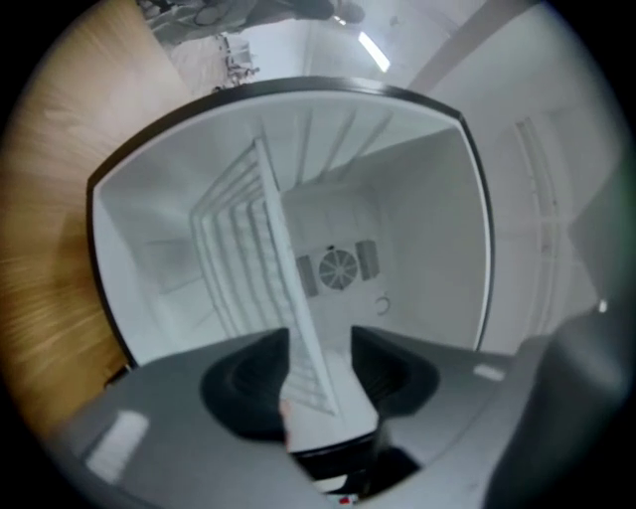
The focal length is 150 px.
**Question:** Out of the point at <372, 286> and the point at <198, 224>, which one is the farther away?
**Answer:** point at <372, 286>

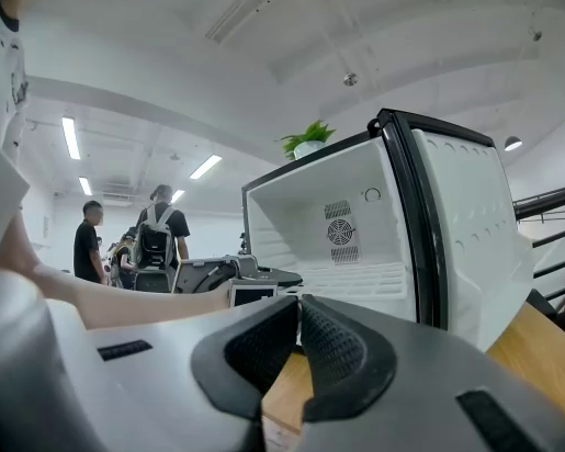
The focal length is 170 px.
**Question:** Out of the point at <187, 79> and the point at <290, 71>, which one is the farther away?
**Answer:** point at <290, 71>

